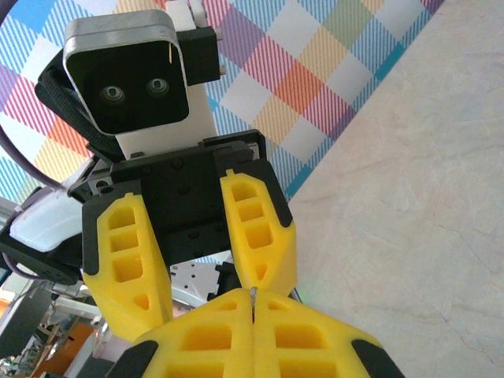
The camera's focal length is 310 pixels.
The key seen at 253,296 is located 10 mm from the end effector's fingertips.
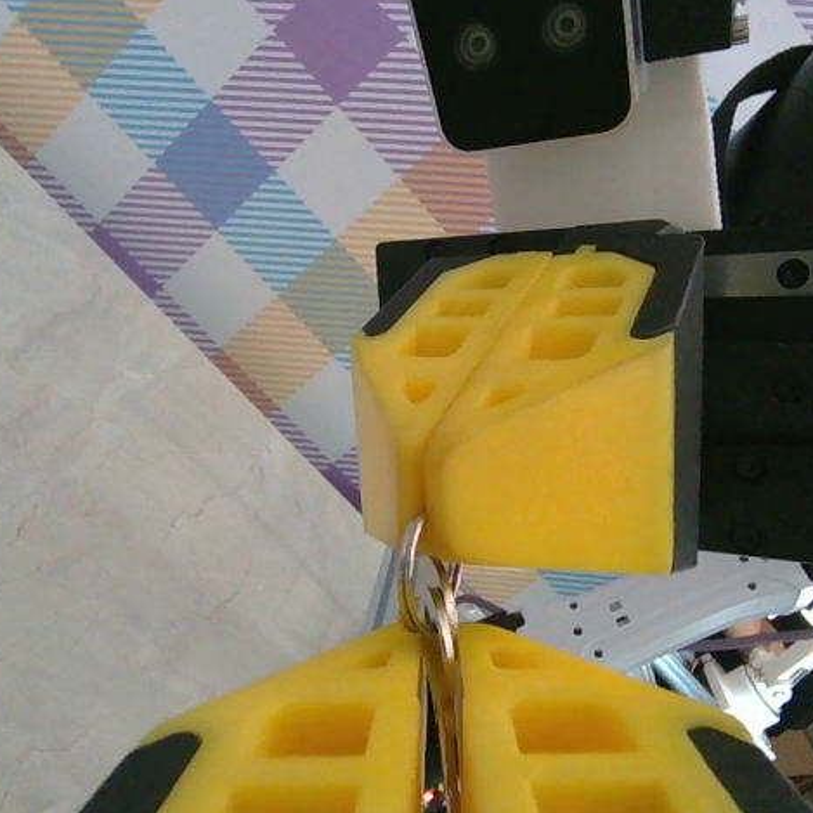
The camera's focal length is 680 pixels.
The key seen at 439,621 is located 13 mm from the end effector's fingertips.
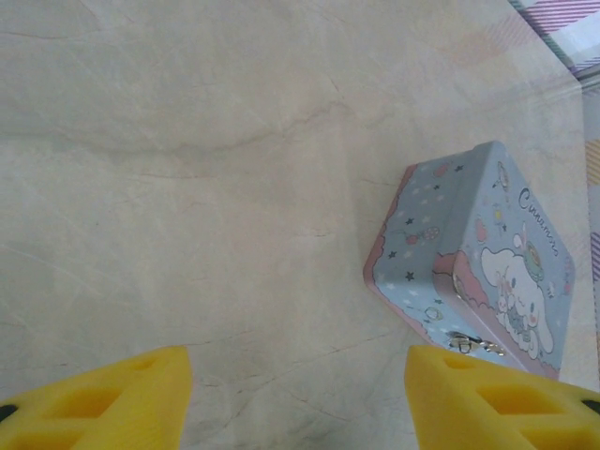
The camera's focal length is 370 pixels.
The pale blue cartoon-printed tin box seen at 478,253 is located 186 mm from the end effector's fingertips.
